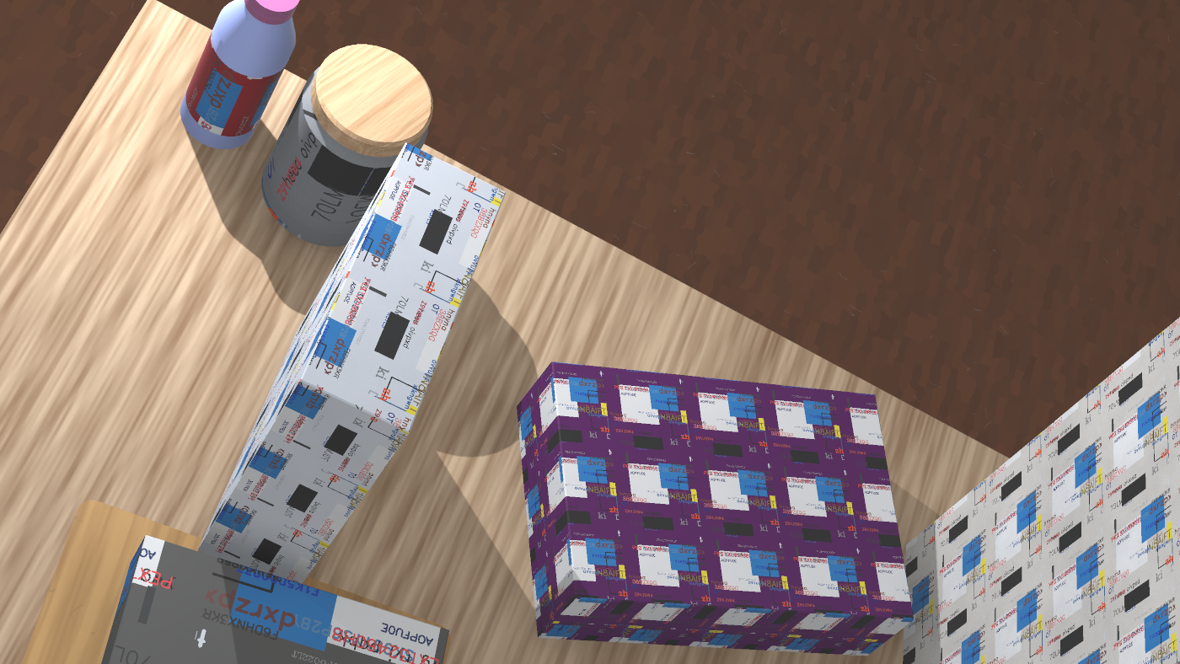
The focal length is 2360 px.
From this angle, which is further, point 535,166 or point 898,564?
point 535,166

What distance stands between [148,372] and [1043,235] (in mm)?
1607

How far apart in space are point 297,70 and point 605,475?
3.894 ft

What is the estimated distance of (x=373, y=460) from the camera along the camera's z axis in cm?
119.7

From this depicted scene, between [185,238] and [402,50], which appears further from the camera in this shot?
[402,50]

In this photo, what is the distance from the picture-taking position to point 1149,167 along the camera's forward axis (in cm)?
288.7

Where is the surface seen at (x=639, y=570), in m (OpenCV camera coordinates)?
(0.028, 0.138, 1.357)

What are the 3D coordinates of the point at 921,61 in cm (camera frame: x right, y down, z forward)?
(39.8, -32.4, 282.5)

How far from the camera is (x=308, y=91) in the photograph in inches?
54.45

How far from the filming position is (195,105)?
1.440 meters

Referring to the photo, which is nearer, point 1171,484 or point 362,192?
point 1171,484

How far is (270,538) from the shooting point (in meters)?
1.291

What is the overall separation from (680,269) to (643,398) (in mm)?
1124

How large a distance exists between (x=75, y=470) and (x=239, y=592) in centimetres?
12.5

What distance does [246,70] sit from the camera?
1.393m

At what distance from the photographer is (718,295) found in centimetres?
253.6

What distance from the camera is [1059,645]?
129.1cm
